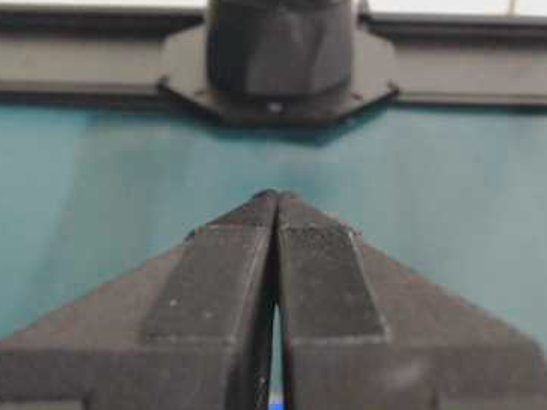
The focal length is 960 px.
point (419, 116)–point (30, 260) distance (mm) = 342
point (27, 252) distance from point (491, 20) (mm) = 530
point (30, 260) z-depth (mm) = 626
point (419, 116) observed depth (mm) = 793
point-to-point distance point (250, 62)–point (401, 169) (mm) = 148
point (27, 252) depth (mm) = 632
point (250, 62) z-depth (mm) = 758
